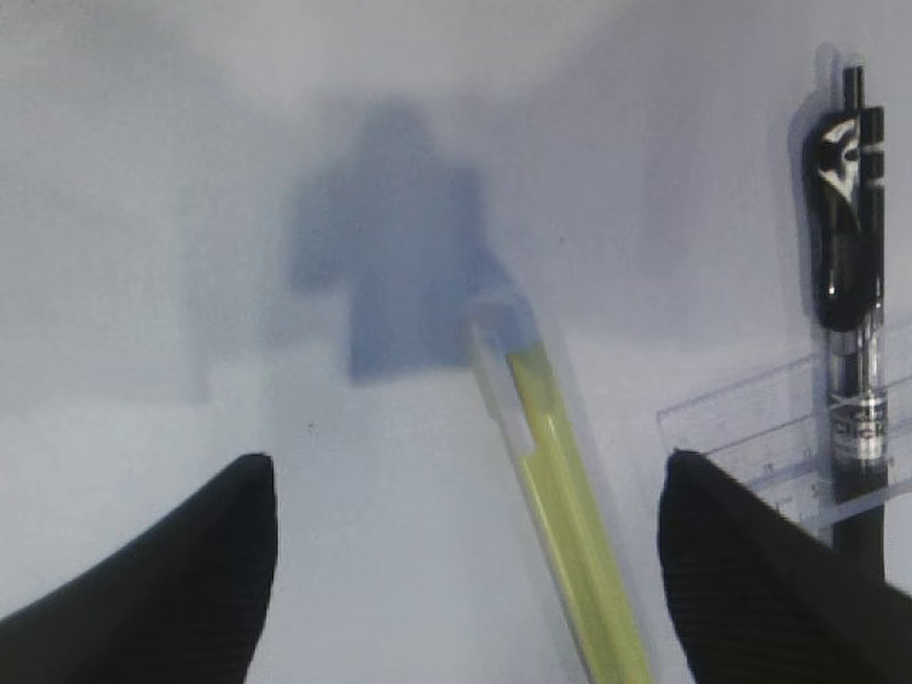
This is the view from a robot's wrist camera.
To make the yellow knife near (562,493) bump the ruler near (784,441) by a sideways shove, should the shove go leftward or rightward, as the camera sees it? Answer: rightward
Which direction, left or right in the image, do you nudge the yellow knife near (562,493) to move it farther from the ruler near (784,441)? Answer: left
